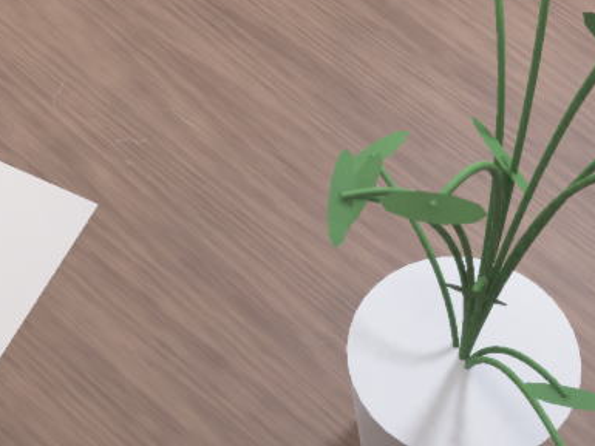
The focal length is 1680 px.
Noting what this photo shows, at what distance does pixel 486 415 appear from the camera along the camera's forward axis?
36.72 inches

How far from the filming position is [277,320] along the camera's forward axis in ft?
3.580

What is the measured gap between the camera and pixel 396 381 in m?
0.940

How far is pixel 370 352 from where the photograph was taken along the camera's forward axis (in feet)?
3.113

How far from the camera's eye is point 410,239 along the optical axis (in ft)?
3.711

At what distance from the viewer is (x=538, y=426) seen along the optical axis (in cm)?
93.1

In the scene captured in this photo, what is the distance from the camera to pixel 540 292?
38.49 inches

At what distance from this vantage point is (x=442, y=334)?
0.959 meters

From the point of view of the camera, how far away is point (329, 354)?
1.081m
